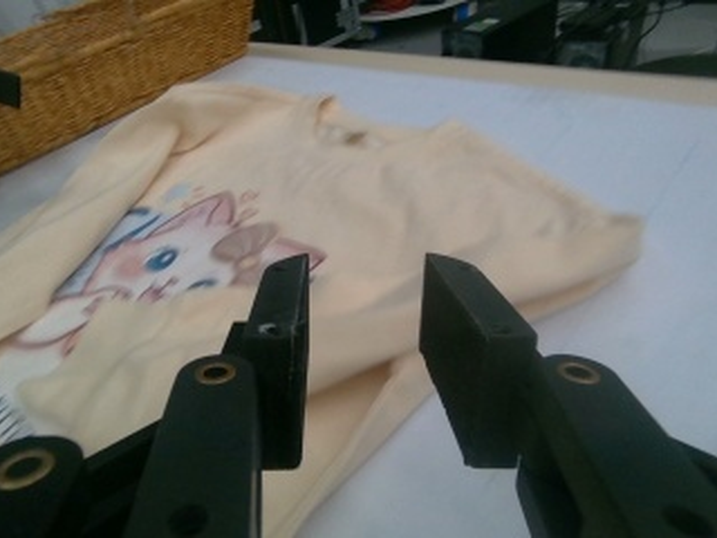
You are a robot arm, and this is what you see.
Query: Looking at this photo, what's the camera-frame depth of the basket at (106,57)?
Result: It's about 46.6 cm away.
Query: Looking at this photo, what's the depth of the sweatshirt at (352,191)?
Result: It's about 31.7 cm away.
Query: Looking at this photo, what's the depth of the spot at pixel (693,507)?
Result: It's about 4.9 cm away.
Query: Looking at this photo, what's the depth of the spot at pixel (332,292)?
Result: It's about 24.8 cm away.
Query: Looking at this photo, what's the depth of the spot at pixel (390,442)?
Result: It's about 18.2 cm away.
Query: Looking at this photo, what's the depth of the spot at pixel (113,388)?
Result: It's about 21.9 cm away.
